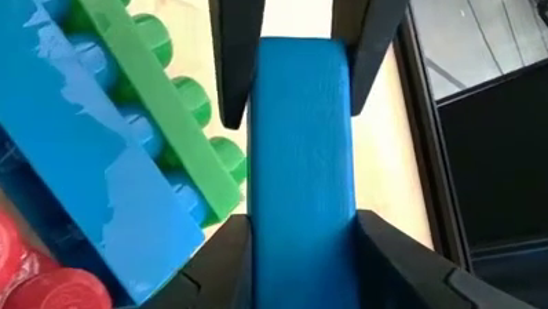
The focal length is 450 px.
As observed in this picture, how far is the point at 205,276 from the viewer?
0.238 ft

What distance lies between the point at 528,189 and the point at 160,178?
1287 millimetres

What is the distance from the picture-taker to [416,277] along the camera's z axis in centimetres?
7.3

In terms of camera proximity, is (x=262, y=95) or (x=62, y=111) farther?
(x=62, y=111)

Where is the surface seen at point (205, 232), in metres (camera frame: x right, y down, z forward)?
(-0.032, 0.036, 0.209)

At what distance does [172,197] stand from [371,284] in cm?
9.7

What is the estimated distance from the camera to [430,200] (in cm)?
37.3

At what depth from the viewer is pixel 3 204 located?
0.492ft

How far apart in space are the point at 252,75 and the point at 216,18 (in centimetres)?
1.6

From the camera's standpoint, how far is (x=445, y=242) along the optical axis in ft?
1.18

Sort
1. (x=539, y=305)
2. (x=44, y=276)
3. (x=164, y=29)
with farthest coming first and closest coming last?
(x=539, y=305), (x=164, y=29), (x=44, y=276)

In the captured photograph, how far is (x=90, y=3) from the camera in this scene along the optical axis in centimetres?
16.3

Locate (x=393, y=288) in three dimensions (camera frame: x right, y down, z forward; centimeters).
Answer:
(2.0, 2.2, 7.5)

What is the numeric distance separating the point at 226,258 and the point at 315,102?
0.149 ft

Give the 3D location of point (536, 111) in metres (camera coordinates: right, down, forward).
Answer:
(0.736, -0.122, 1.284)

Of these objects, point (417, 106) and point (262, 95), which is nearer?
point (262, 95)

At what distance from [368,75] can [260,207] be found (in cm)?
4.5

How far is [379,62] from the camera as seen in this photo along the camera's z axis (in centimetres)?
11.5

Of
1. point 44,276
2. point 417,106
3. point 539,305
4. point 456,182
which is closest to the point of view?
point 44,276

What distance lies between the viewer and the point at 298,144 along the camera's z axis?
0.341 ft

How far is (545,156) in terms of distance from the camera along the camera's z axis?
1.23 metres

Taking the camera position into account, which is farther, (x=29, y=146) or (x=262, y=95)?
(x=29, y=146)
